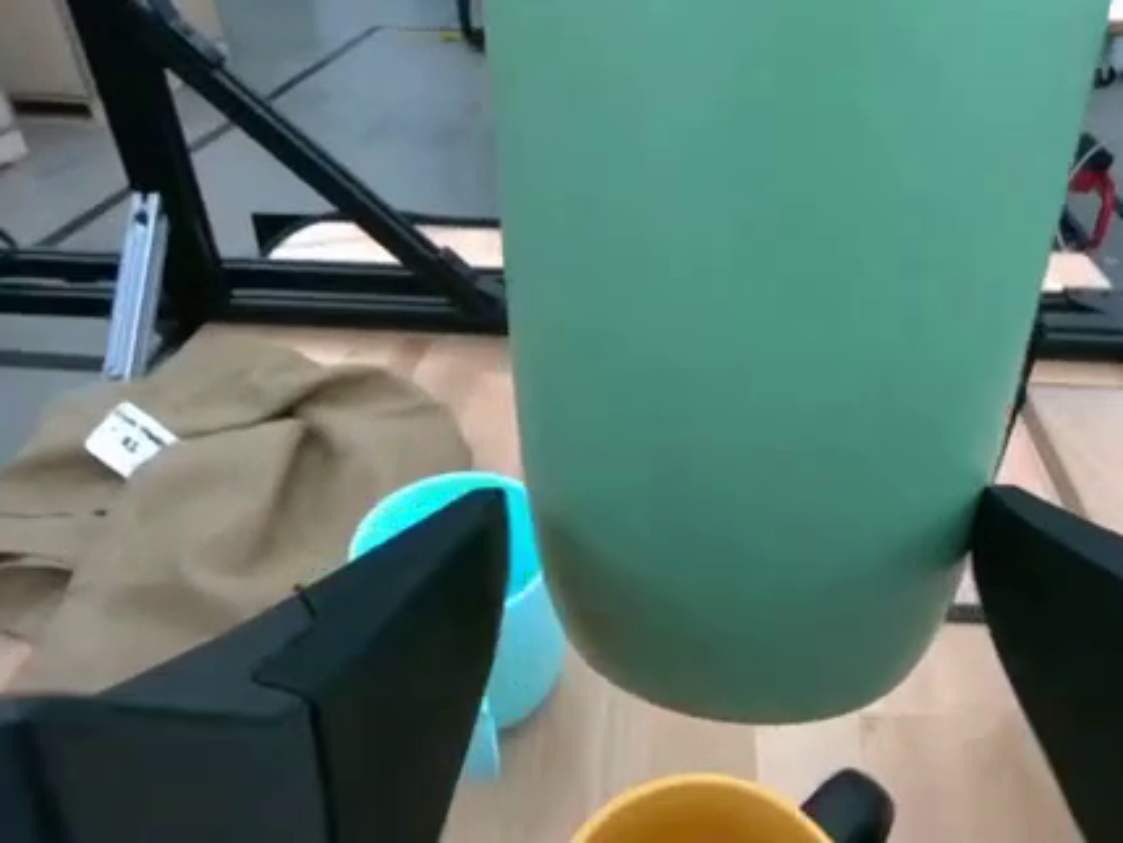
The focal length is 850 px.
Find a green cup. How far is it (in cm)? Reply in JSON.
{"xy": [794, 294], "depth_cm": 7.5}
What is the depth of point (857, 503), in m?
0.085
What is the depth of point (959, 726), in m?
0.380
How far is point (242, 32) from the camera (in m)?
4.128
